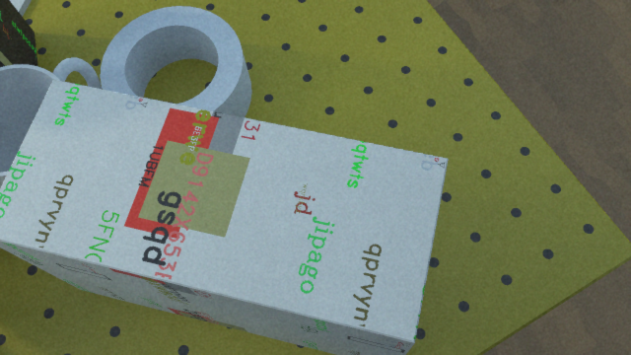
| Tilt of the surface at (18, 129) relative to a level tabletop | 84° |
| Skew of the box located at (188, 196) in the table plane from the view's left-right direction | 14° |
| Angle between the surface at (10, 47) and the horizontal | 90° |
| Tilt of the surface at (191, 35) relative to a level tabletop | 90° |
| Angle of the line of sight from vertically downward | 23° |
